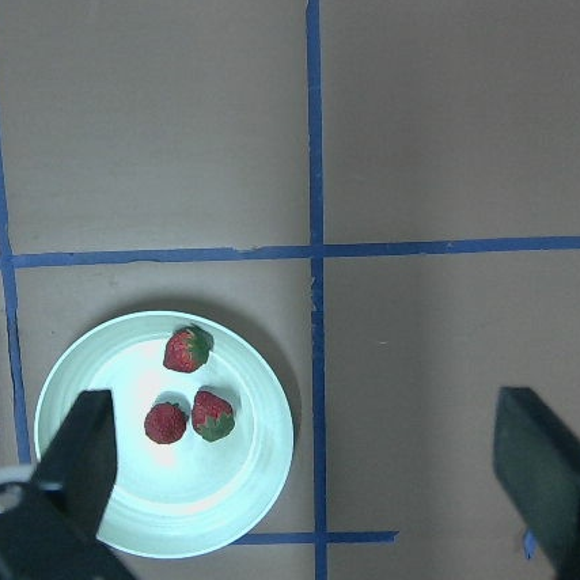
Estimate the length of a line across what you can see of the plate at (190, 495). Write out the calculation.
Physical size ≈ 19.8 cm
Edge pixels: (93, 328), (243, 533)
Size in pixels = √((243 - 93)² + (533 - 328)²) = 254 px
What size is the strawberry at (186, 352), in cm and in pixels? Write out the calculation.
Physical size ≈ 3.4 cm
Edge pixels: (179, 371), (196, 327)
Size in pixels = √((196 - 179)² + (371 - 327)²) = 47 px
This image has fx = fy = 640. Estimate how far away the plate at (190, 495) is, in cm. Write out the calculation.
Depth = focal length · physical size / size in pixels = 640 · 19.8 / 254 = 49.9 cm
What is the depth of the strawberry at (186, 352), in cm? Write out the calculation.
Depth = focal length · physical size / size in pixels = 640 · 3.4 / 47 = 46.3 cm
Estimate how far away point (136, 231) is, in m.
0.482
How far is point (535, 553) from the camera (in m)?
0.520
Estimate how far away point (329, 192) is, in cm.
47.4
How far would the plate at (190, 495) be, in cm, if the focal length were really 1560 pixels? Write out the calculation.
Depth = focal length · physical size / size in pixels = 1560 · 19.8 / 254 = 121.6 cm
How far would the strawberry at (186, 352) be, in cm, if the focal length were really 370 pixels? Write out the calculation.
Depth = focal length · physical size / size in pixels = 370 · 3.4 / 47 = 26.8 cm
